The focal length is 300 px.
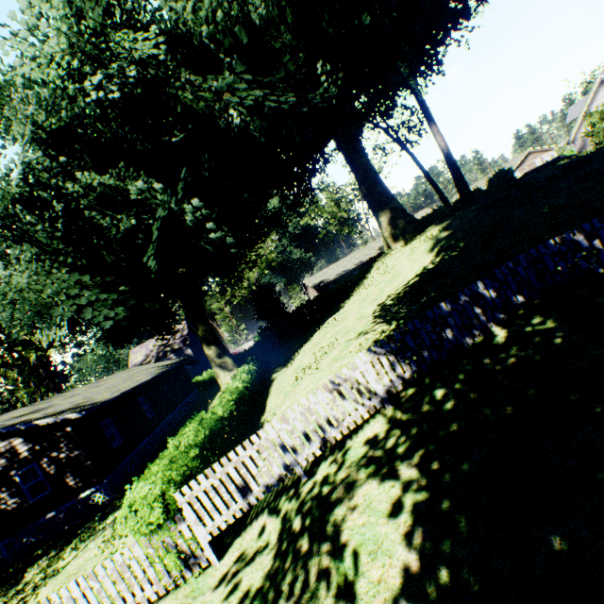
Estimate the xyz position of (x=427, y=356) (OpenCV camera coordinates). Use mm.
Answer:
(3020, 1301, 7238)

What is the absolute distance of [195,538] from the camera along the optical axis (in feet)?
21.0

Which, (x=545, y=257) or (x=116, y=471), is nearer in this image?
(x=545, y=257)

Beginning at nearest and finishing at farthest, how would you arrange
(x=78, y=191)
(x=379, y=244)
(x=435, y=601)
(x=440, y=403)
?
(x=435, y=601) → (x=440, y=403) → (x=78, y=191) → (x=379, y=244)

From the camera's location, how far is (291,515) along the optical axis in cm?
633

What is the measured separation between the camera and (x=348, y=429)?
7.47 metres

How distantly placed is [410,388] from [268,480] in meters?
3.86

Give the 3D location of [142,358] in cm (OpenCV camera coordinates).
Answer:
(-2832, 1000, 5378)

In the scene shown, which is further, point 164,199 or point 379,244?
point 379,244

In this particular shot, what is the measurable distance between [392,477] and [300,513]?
6.96 ft

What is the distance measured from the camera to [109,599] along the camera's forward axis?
6.15m

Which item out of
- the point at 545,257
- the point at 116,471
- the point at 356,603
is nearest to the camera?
the point at 356,603

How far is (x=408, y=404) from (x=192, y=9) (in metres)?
21.7

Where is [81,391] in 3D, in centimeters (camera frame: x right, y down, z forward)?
(-1594, 645, 2184)

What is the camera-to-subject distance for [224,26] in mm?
14320

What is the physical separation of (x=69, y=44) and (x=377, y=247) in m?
48.0

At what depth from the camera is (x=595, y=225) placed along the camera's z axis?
7.13m

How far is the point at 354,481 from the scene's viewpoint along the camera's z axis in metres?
5.93

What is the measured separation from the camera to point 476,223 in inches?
603

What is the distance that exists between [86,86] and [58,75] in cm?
93

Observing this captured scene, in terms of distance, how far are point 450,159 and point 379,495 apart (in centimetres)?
2257

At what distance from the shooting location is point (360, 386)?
8.72 meters
